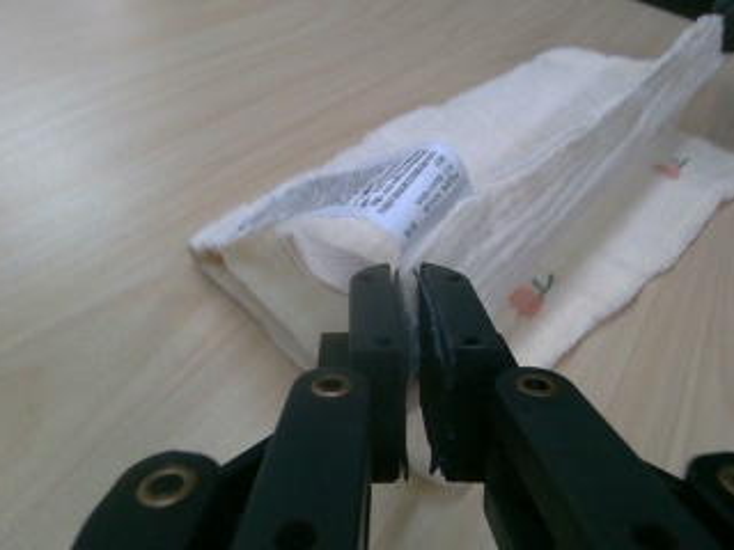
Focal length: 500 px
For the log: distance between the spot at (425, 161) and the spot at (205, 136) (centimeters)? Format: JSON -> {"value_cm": 14.1}
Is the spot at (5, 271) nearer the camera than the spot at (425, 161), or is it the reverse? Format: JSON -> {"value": "spot at (425, 161)"}
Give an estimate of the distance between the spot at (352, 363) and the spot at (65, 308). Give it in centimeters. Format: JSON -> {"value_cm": 13.3}
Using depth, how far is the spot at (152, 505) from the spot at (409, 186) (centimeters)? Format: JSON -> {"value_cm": 9.4}
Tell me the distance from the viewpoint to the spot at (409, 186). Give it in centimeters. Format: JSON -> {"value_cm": 12.8}
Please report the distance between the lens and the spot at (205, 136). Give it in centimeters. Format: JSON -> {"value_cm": 23.7}
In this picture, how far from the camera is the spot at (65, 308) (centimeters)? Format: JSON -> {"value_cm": 16.5}
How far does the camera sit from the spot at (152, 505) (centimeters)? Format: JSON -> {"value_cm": 5.4}
